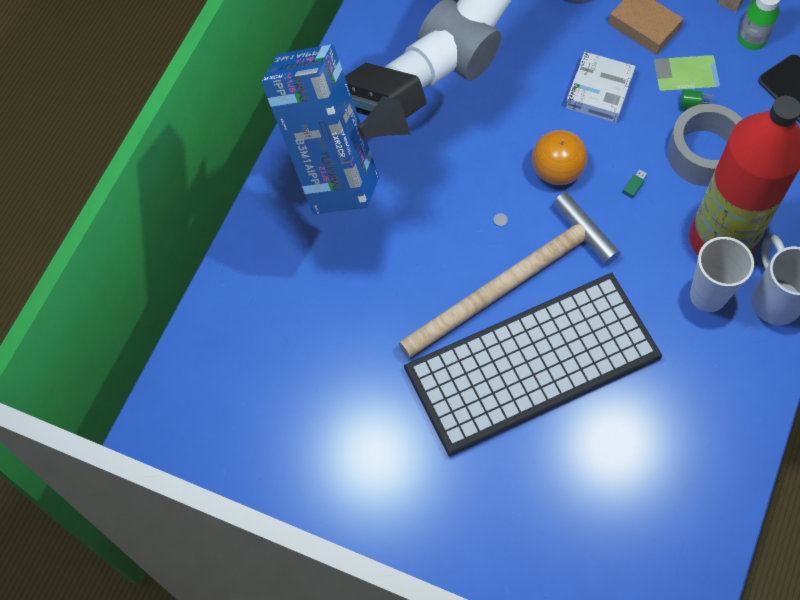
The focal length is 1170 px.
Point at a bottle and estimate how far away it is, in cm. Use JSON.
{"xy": [750, 177], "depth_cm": 134.0}
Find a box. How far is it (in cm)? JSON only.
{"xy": [600, 87], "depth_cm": 163.2}
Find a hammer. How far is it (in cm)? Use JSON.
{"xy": [518, 273], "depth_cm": 151.8}
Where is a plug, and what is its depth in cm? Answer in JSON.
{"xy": [634, 184], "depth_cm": 158.5}
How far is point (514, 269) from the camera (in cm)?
152.1
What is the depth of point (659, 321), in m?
1.513
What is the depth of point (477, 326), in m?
1.516
